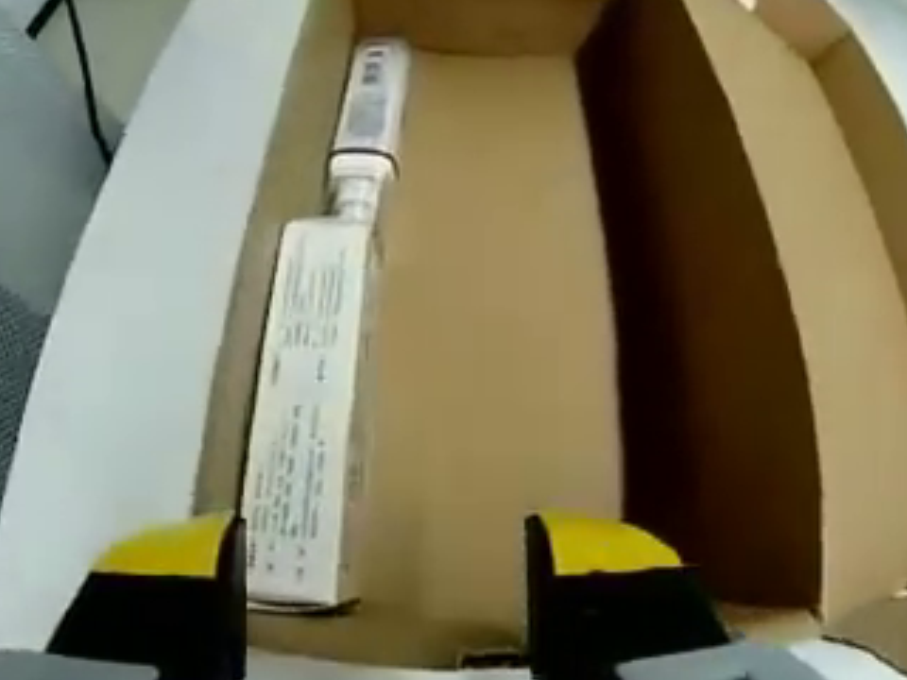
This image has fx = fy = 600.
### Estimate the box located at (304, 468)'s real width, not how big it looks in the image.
Somewhere near 3.1 cm.

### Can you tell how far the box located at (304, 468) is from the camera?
15.1 cm, roughly.

